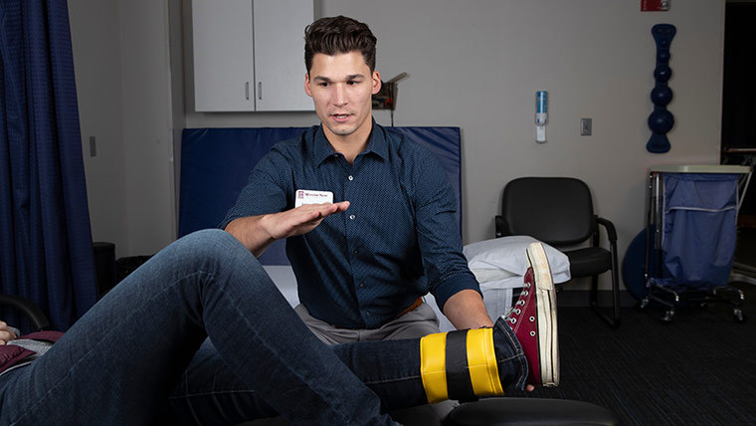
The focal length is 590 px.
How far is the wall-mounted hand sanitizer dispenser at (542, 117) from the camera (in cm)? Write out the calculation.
Edges: (541, 90), (541, 143)
Real span ≈ 35.5 cm
Span in pixels = 143 - 90 = 53 px
Depth = focal length × real span / span in pixels = 590 × 35.5 / 53 = 395.2 cm
